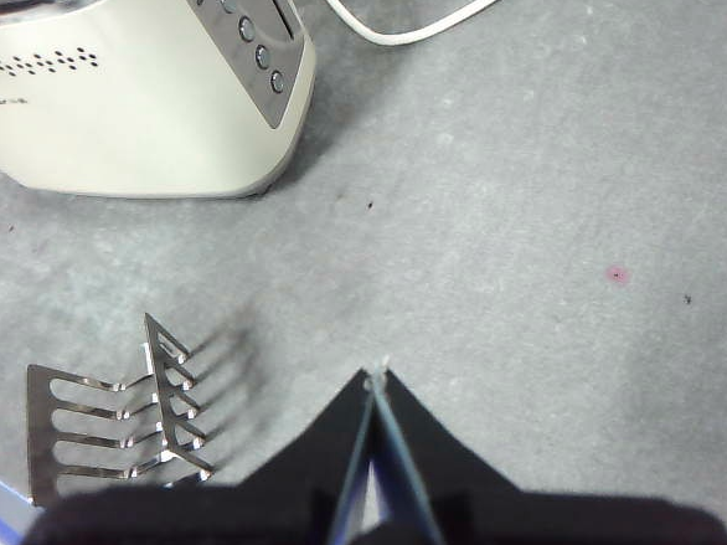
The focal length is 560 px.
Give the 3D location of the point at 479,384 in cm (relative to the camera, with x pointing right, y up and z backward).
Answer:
(6.6, -6.4, -31.7)

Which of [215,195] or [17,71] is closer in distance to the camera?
[17,71]

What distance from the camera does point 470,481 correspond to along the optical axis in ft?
0.269

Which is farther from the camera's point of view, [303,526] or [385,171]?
[385,171]

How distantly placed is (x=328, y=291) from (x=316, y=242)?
0.127 feet

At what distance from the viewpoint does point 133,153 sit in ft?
1.159

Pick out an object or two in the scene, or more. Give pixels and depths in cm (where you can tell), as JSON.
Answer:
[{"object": "rack", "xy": [113, 416], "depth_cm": 37.1}, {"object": "cable", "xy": [407, 37]}]

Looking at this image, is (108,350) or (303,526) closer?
(303,526)

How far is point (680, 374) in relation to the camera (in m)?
0.286

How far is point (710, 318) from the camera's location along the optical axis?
0.292 m

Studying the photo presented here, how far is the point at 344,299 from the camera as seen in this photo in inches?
14.39

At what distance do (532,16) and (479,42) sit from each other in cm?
4.3

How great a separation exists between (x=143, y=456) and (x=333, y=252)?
0.580 feet

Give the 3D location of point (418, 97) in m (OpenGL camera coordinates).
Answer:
(0.041, 0.131, -0.416)

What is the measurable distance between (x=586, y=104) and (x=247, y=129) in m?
0.222

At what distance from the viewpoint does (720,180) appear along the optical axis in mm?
320

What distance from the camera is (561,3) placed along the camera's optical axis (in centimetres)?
41.1

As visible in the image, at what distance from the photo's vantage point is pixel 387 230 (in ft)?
1.237
